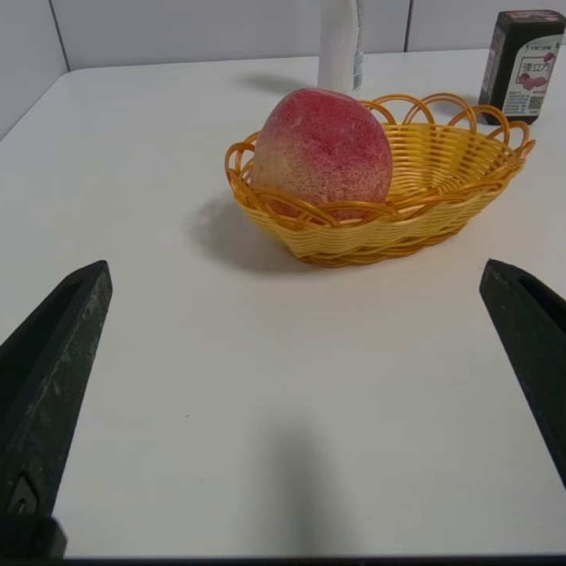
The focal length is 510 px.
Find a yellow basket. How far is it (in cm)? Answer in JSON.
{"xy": [456, 163], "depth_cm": 32.7}
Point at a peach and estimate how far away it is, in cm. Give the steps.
Pixel: (323, 152)
Endpoints: (259, 135), (392, 161)
Size in the image = √((392 - 259)² + (161 - 135)²) = 136 px
Actual size ≈ 7.0 cm
Distance from the camera = focal length × actual size / size in the image = 510 × 7.0 / 136 = 26.2 cm
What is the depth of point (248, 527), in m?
0.183
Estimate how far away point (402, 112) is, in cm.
46.6
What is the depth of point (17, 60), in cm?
49.9
